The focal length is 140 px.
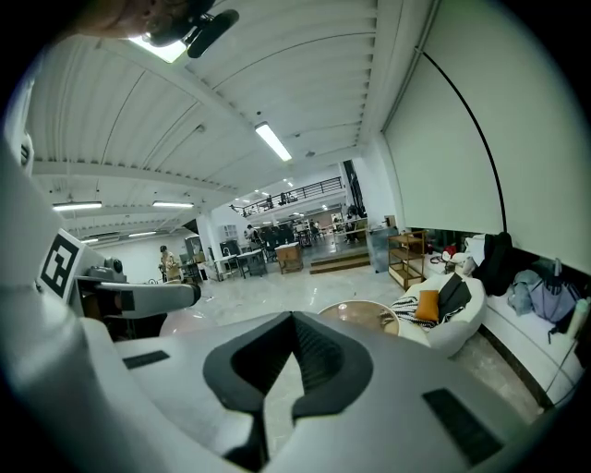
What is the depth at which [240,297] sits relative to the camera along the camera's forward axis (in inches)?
108.10

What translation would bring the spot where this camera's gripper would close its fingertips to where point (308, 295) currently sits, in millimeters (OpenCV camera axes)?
(226, 834, 2135)

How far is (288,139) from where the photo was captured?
2285 mm

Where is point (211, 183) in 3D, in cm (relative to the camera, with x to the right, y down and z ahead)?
(-210.6, -147.1, 307.0)

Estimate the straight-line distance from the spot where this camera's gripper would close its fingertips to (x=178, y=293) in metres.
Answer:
0.113

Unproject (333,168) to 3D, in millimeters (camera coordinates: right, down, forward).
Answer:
(1447, -2785, 4872)

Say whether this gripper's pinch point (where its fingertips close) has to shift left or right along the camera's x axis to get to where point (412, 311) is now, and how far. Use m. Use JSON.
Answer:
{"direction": "right", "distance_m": 0.988}

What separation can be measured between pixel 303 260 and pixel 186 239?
4648 millimetres

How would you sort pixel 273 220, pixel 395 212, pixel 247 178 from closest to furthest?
pixel 395 212
pixel 247 178
pixel 273 220

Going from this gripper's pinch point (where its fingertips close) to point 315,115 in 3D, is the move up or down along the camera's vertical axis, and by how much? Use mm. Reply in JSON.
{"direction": "up", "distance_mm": 2057}

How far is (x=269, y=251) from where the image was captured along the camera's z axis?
178.20 inches

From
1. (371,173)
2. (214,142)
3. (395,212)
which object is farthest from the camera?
(371,173)

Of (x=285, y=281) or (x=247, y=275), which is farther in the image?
(x=247, y=275)

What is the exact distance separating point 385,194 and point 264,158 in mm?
2609

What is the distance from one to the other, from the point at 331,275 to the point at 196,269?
4625 mm

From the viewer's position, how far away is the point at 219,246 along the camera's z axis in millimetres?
4607

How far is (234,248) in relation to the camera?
15.167ft

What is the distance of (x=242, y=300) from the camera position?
254.7 centimetres

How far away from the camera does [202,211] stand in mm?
4351

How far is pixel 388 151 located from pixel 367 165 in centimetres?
85.9

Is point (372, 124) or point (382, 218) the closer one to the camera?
point (372, 124)

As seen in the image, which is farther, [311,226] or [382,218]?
[311,226]

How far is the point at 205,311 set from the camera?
2.271 m

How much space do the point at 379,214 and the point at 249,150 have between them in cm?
307.4

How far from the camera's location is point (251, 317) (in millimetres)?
1893

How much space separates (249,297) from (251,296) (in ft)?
0.142

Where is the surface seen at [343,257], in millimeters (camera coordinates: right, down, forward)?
(1140, 373, 3267)
